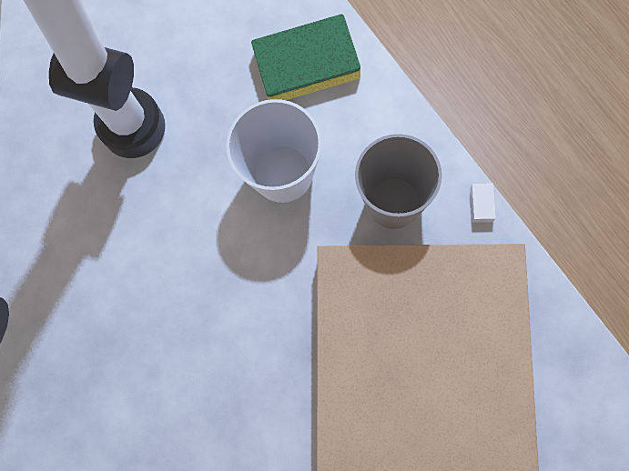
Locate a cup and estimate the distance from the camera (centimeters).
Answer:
[275, 148], 84.8 centimeters

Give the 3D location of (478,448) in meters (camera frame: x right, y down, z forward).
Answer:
(0.149, 0.194, 0.730)

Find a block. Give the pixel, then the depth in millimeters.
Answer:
(482,203), 810 millimeters

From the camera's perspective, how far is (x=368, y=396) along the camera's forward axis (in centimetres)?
74.6

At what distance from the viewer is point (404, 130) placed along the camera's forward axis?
33.39 inches

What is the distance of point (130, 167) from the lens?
85.6 cm

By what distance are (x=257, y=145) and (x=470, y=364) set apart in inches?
12.00

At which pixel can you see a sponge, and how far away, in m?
[307, 58], 0.844 m

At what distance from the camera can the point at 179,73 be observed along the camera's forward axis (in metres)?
0.879

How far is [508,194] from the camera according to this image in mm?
1610

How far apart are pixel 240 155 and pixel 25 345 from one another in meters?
0.296

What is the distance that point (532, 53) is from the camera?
66.01 inches

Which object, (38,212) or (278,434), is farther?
(38,212)

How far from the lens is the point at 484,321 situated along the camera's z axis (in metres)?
0.756

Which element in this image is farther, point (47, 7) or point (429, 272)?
point (429, 272)

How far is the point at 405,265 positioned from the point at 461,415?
0.150 m

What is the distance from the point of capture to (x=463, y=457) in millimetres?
729

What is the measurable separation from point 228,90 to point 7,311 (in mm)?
352

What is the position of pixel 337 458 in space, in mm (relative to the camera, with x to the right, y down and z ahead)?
(21, 206, 735)

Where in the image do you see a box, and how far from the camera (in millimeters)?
(425, 370), 749 millimeters

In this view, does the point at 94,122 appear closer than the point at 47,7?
No
